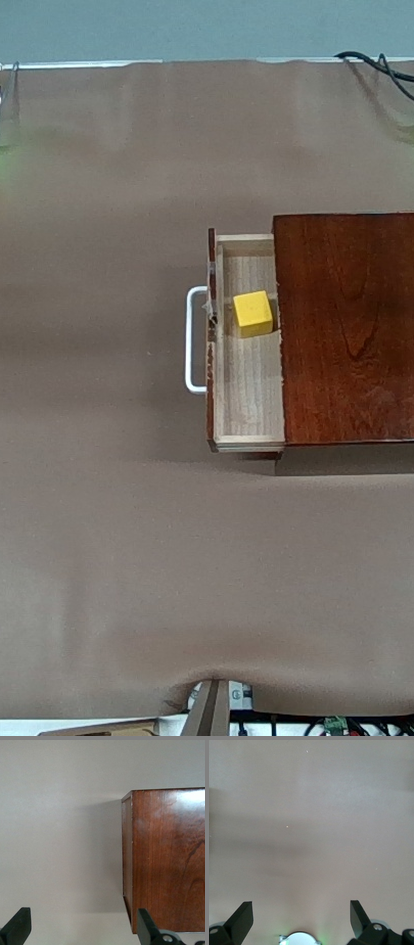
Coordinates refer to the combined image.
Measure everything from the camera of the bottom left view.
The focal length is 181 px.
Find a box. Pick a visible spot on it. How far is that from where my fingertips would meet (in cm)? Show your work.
Where the fingertips would meet: at (83, 917), depth ≈ 16.4 cm
Box: at (181, 856), depth ≈ 40.7 cm
Ahead = object depth − fingertip depth = 40.7 − 16.4 = 24.3 cm
Right of the fingertips ≈ 20.7 cm
Down from the fingertips ≈ -4.6 cm
Total distance = √(ahead² + right² + down²) = √(24.3² + 20.7² + (-4.6)²) = 32.3 cm
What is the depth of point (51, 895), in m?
0.67
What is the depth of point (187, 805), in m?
0.39
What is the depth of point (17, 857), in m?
0.64
